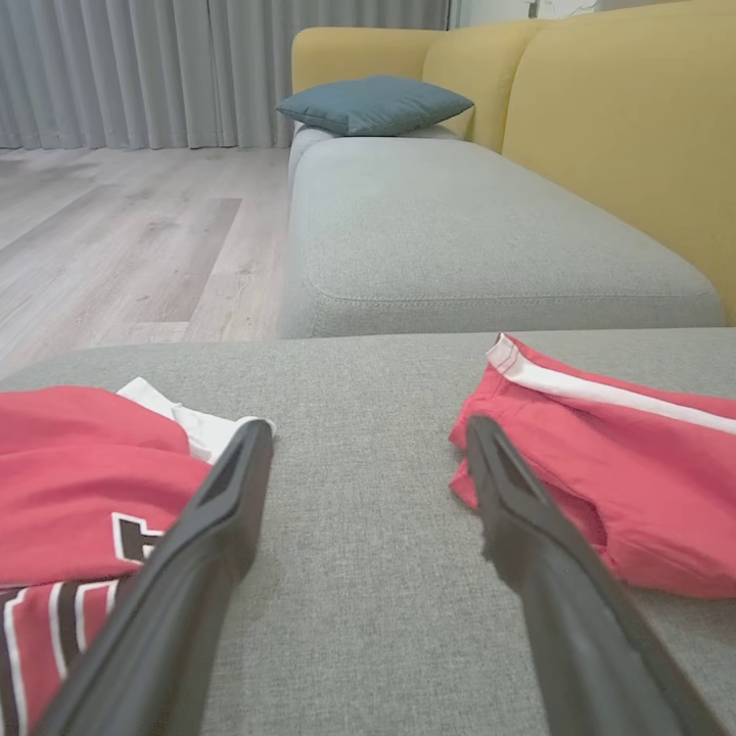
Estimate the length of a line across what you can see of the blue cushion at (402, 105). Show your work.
Actual size ≈ 64.9 cm
Edges: (277, 105), (472, 105)
Size in the image = 472 − 277 = 195 px
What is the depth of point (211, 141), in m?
3.342
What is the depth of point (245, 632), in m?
0.194
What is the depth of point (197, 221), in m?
1.918
